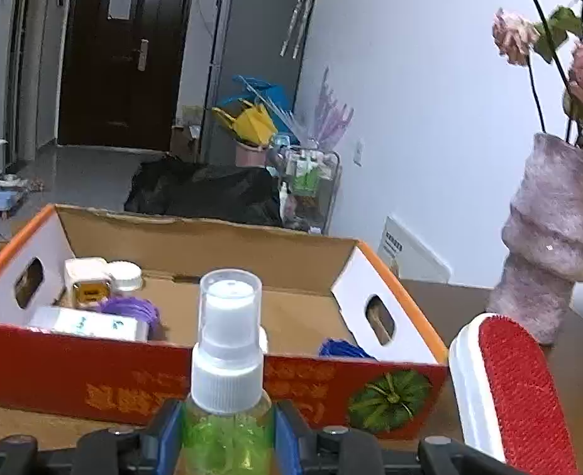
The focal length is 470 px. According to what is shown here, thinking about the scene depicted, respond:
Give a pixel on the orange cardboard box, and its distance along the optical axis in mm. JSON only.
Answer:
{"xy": [131, 373], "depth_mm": 261}

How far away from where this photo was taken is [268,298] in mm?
491

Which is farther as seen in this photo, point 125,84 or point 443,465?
point 125,84

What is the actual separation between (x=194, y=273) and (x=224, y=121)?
2.370 meters

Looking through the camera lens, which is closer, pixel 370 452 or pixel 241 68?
pixel 370 452

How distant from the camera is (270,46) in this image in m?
2.828

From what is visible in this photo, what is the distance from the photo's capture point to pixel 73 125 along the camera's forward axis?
4255mm

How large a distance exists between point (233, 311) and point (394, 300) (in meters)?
0.306

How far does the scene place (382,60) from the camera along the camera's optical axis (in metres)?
1.740

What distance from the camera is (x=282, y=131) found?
8.207 ft

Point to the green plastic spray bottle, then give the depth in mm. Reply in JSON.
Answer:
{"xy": [226, 428], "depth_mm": 123}

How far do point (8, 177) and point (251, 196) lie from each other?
7.230 feet

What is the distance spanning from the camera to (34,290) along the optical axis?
13.92 inches

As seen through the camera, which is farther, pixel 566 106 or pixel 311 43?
pixel 311 43

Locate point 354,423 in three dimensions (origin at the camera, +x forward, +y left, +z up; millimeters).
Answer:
(306, -46, -126)

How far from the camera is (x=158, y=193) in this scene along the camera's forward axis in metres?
1.438

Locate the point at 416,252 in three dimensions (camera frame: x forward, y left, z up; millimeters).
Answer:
(1351, -368, -37)

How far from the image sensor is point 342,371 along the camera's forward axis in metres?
0.285

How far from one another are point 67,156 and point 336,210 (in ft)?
9.536
